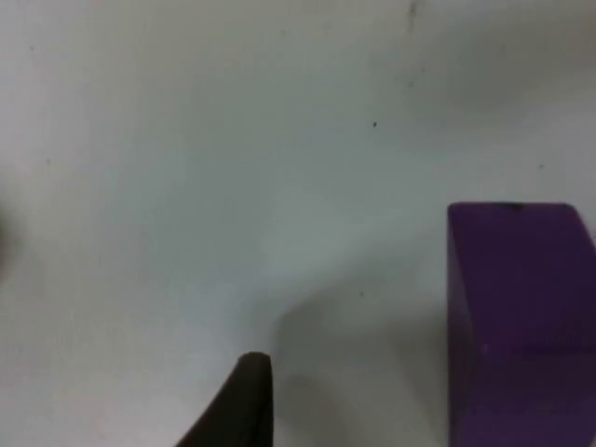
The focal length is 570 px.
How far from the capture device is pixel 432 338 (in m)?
0.13

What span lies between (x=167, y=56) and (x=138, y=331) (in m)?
0.07

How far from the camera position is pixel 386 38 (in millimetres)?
135

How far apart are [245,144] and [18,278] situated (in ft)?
0.20

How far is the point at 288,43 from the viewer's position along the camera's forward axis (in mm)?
136

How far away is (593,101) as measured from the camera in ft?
0.43

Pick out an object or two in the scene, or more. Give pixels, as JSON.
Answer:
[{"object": "block", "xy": [517, 318]}]

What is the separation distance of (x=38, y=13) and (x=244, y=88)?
54 mm

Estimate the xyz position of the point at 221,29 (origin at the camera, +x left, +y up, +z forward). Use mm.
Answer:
(18, 50, 137)

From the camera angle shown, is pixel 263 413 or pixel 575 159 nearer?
pixel 263 413

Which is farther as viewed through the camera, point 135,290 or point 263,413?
point 135,290

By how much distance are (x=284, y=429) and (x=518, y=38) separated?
0.344ft

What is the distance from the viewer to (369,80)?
134 mm

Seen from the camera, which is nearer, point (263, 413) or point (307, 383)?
point (263, 413)

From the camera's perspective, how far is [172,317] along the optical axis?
0.13 meters

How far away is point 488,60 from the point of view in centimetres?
13.3

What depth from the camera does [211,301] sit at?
13.1 centimetres

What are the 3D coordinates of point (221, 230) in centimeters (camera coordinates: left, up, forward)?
(1.8, 0.2, 13.2)
